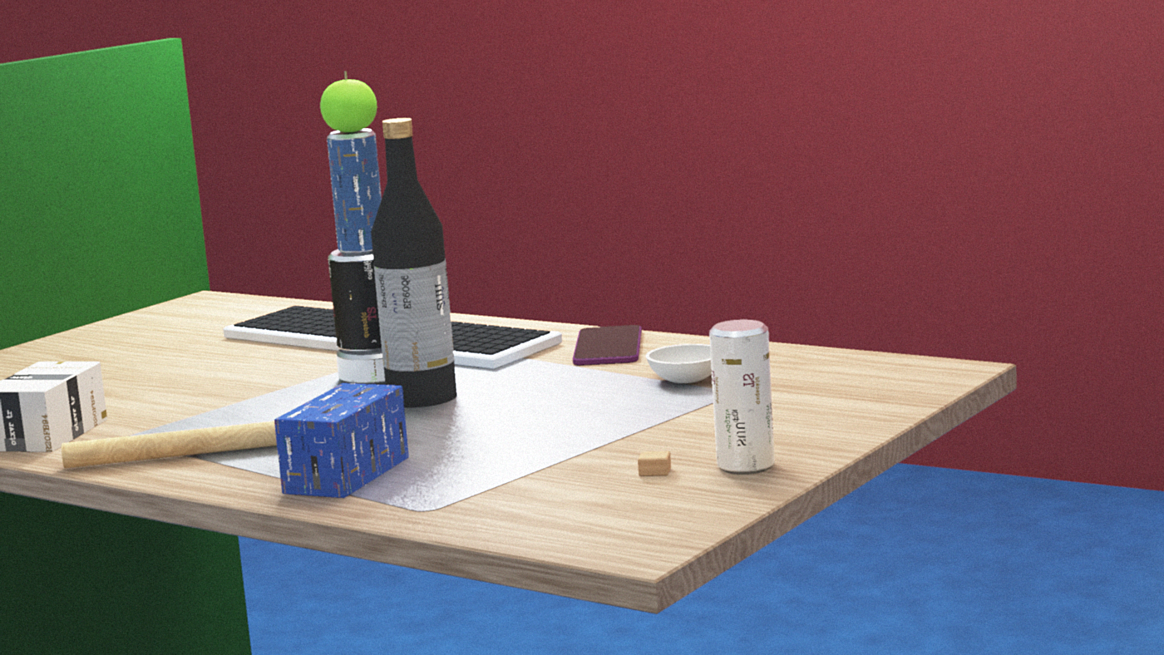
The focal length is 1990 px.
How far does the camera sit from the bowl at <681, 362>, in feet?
Approximately 6.9 feet.

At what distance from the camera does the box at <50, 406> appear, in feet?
Roughly 6.7 feet from the viewpoint.

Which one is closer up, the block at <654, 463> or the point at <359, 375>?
Should be the block at <654, 463>.

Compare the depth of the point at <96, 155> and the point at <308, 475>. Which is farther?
Farther: the point at <96, 155>

